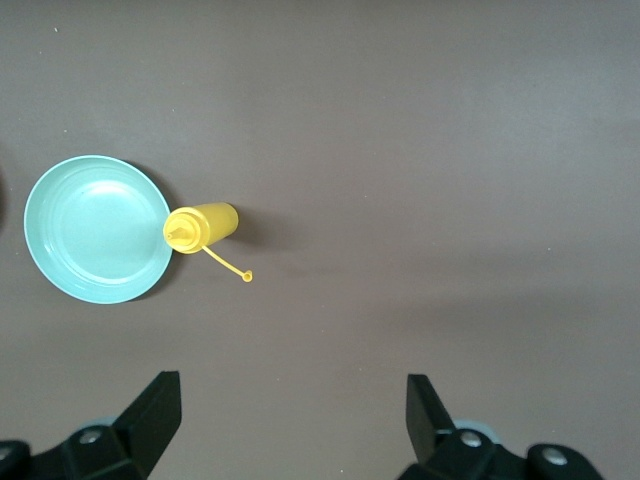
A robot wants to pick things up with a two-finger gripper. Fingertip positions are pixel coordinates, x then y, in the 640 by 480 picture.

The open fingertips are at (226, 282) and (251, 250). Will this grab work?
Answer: No

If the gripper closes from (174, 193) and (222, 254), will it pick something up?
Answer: Yes

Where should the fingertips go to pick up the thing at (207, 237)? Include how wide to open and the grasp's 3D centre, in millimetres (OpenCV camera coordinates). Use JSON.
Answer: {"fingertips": [[168, 196], [213, 263]], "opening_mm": 84, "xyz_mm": [-138, -12, 405]}

